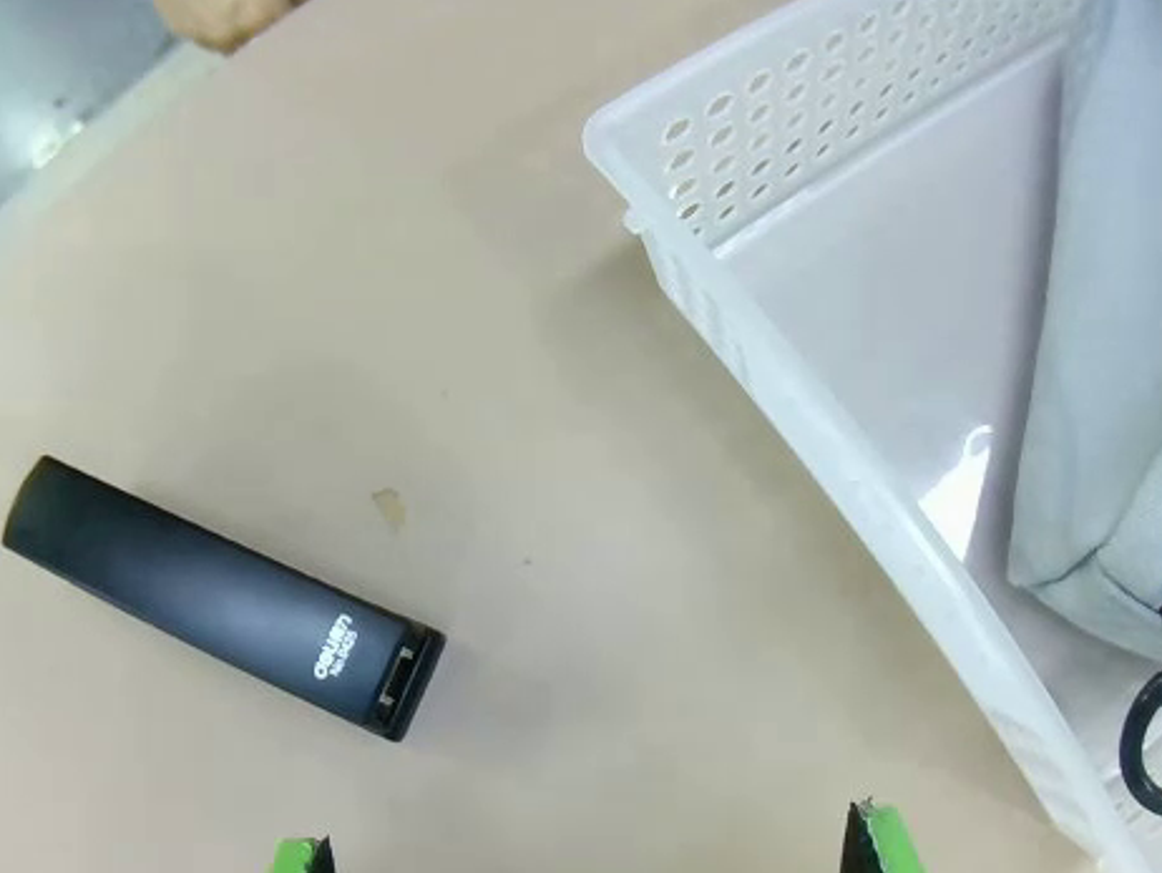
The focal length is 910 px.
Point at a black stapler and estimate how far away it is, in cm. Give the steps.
Pixel: (220, 600)
Edge pixels: (196, 647), (242, 546)
Apparent span = √((242 - 196)² + (647 - 546)²) = 111 px
True span ≈ 2.8 cm
Depth = focal length × true span / apparent span = 910 × 2.8 / 111 = 23.0 cm
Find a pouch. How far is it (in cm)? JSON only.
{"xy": [1145, 335], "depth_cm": 19.0}
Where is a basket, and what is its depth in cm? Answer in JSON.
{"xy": [843, 310], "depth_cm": 24.9}
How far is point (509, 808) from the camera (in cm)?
24.8
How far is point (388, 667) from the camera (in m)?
0.22
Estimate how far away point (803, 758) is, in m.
0.23
